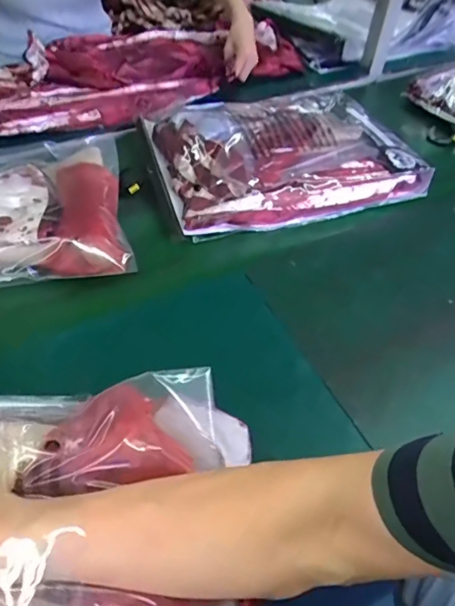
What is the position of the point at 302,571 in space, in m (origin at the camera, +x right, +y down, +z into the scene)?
(0.050, 0.179, 0.320)

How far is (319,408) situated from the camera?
0.525 metres

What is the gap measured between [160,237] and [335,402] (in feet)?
1.071

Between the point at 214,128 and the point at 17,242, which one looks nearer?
the point at 17,242

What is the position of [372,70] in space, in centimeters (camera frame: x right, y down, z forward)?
(32.4, -51.9, 106.7)

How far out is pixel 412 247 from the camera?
0.683 meters

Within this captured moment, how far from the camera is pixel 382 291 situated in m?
0.624

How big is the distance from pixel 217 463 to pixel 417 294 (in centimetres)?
36.0

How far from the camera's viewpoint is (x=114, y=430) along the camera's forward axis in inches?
15.15

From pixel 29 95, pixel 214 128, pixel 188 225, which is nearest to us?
pixel 188 225

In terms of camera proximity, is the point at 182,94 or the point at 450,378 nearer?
the point at 450,378

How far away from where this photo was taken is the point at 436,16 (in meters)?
1.117

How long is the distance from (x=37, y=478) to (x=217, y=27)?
1.113 metres

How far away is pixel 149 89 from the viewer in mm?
928

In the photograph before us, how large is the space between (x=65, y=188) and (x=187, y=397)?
351mm

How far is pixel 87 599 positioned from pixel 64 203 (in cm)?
46.0

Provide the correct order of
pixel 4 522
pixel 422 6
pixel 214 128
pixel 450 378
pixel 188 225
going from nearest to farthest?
pixel 4 522
pixel 450 378
pixel 188 225
pixel 214 128
pixel 422 6

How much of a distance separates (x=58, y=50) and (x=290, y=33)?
0.548 meters

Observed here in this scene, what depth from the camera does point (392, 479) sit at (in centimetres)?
29.3

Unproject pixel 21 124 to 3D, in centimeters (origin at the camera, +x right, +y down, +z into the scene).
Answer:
(-35.3, -30.6, 81.9)

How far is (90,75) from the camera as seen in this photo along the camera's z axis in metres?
0.937

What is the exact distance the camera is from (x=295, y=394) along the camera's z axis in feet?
1.756

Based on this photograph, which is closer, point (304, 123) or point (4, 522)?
point (4, 522)
